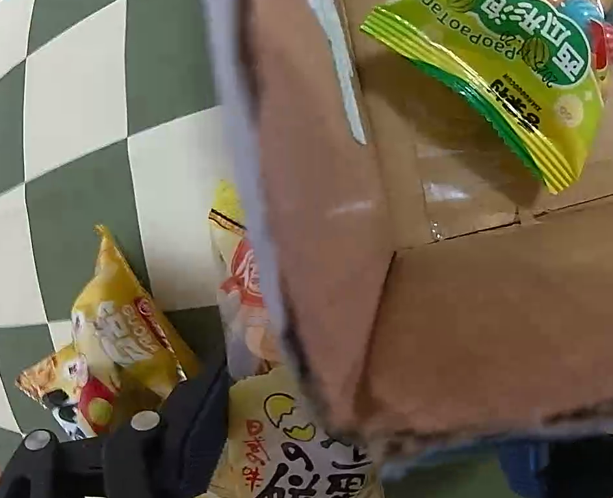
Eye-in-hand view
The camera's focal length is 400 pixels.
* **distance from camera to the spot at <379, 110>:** 4.8 inches
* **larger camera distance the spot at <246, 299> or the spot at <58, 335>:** the spot at <58, 335>
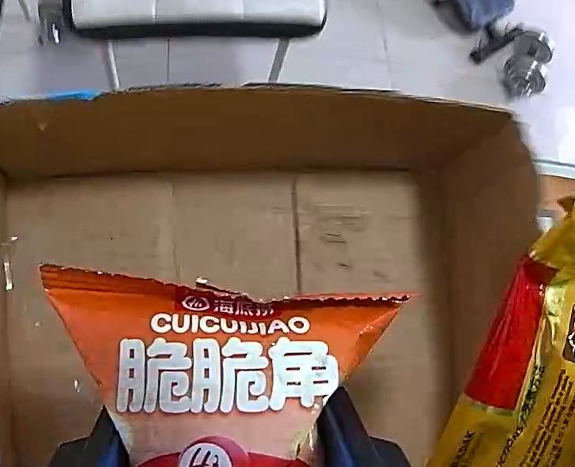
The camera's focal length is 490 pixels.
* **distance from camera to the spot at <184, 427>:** 3.4 inches
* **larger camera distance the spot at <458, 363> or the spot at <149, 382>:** the spot at <458, 363>
